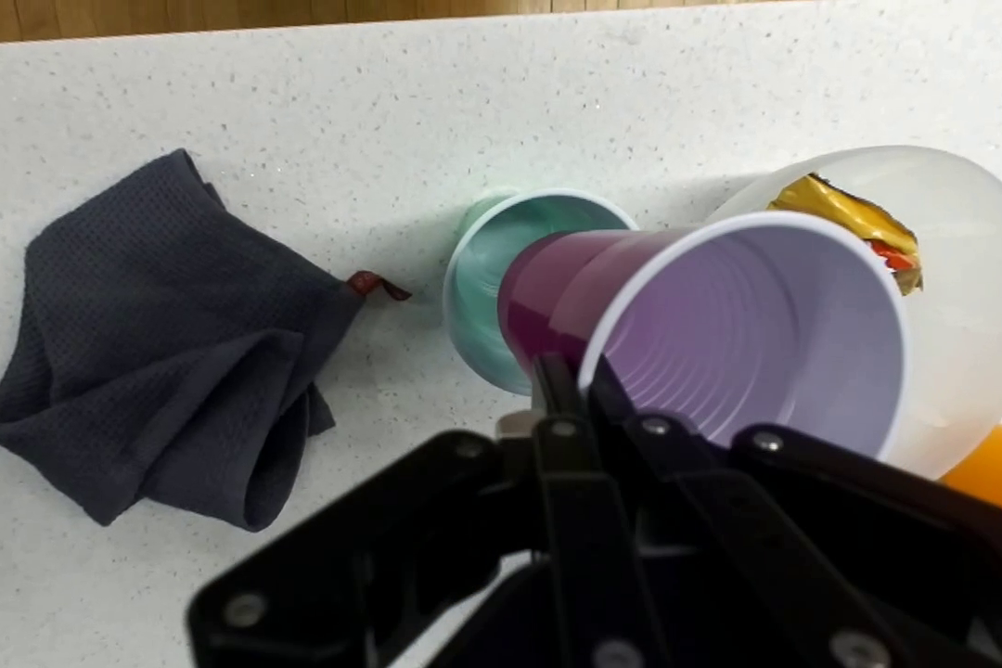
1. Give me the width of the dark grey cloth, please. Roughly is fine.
18 centimeters.
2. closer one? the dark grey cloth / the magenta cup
The magenta cup.
